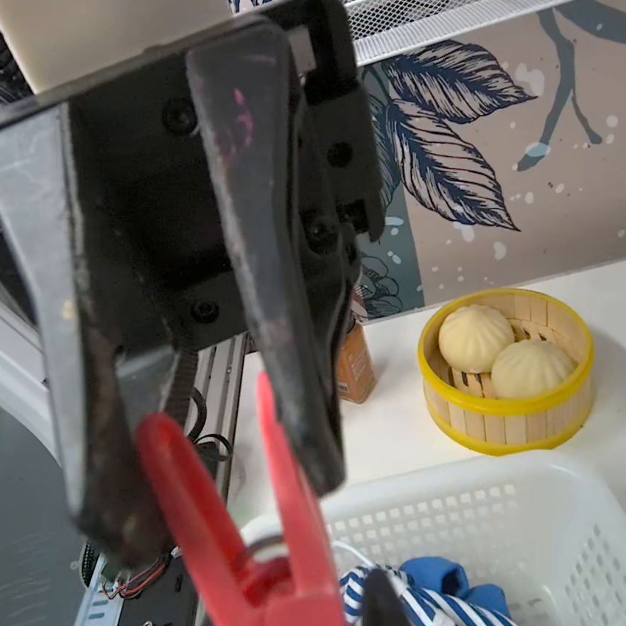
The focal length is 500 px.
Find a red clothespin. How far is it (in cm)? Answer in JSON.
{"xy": [261, 605], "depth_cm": 7.6}
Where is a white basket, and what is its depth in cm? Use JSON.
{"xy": [521, 515], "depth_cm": 35.8}
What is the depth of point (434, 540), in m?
0.370
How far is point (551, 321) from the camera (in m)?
0.521
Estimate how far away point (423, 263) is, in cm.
71.4
